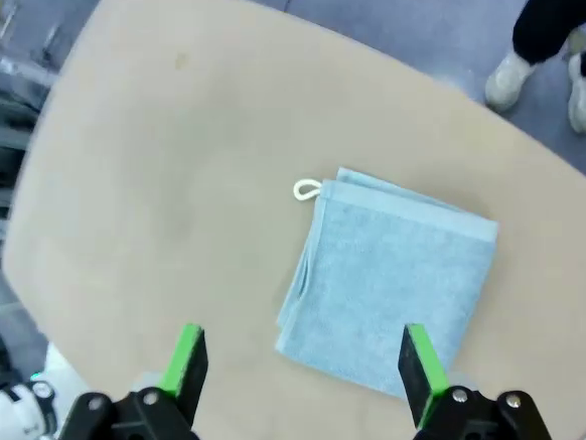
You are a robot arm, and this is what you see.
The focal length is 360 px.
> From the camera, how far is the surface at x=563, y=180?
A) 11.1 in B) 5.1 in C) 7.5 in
A
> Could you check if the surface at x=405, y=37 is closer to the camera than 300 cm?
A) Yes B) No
A
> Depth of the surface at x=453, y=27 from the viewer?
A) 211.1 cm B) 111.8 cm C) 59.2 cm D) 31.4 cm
B
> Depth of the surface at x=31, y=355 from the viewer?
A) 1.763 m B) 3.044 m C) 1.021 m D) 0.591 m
A
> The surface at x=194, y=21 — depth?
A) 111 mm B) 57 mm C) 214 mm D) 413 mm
D
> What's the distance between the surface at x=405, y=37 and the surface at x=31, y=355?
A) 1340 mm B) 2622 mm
B
